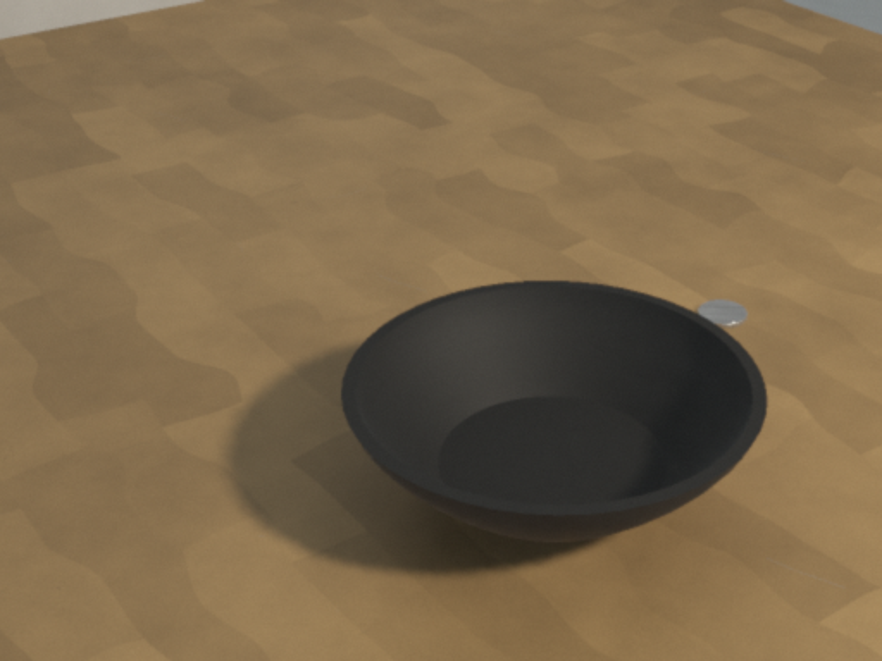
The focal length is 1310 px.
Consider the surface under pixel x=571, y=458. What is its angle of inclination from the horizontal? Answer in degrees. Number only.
0
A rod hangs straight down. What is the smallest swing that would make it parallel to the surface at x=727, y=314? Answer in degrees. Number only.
89
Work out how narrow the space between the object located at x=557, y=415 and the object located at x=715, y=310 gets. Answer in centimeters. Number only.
6.1
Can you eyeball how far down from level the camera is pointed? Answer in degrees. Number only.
31
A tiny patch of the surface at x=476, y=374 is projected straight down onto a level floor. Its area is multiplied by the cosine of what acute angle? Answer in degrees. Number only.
45
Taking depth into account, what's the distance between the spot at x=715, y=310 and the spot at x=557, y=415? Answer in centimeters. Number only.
10.2
